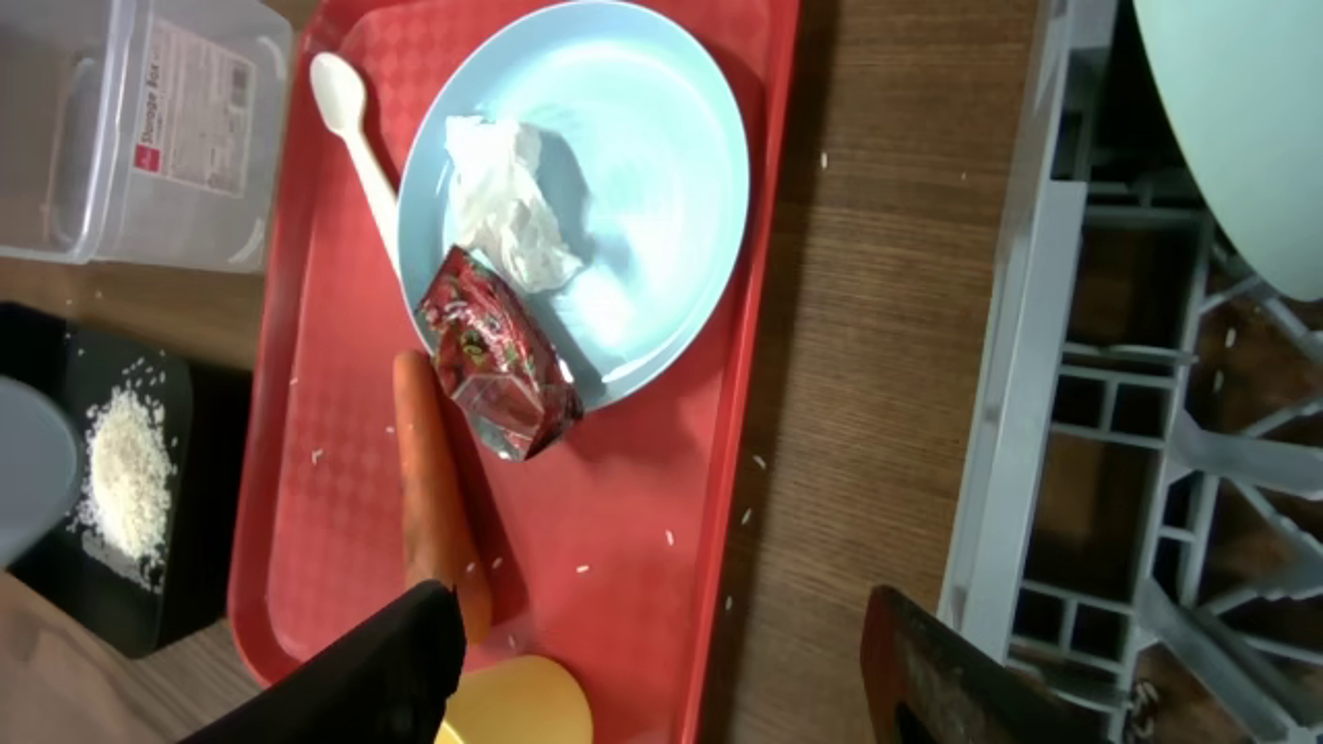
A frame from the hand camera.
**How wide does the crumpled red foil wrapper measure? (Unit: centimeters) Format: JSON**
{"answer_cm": 5.0}

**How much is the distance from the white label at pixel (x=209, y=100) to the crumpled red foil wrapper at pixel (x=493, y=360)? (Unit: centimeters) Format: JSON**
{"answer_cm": 23.5}

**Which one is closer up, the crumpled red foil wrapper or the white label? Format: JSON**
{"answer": "crumpled red foil wrapper"}

